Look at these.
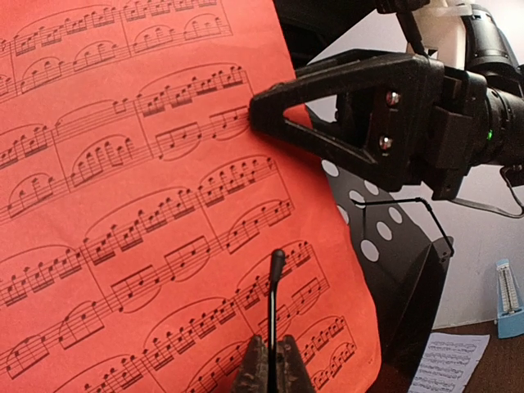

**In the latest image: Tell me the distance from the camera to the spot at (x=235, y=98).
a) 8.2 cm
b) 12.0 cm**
b

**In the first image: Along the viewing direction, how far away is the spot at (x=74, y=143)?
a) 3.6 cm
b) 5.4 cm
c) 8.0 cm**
c

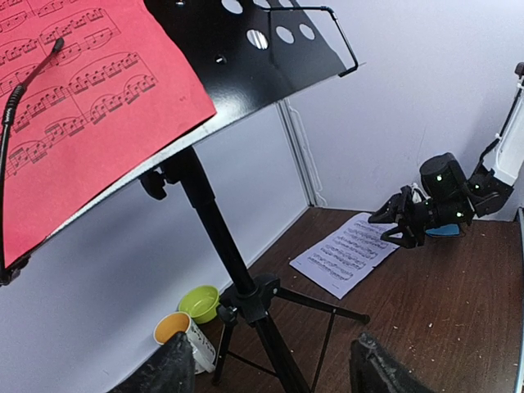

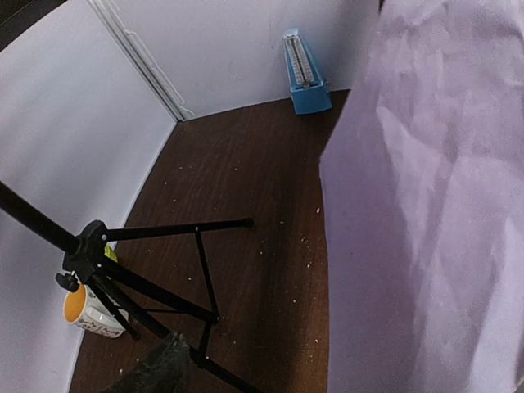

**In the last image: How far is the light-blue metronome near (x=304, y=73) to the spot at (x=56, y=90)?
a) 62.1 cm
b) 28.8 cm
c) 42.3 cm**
a

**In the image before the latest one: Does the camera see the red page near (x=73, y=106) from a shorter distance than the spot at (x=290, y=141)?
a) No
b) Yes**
b

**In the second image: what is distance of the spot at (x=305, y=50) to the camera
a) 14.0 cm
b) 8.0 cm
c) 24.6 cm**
c

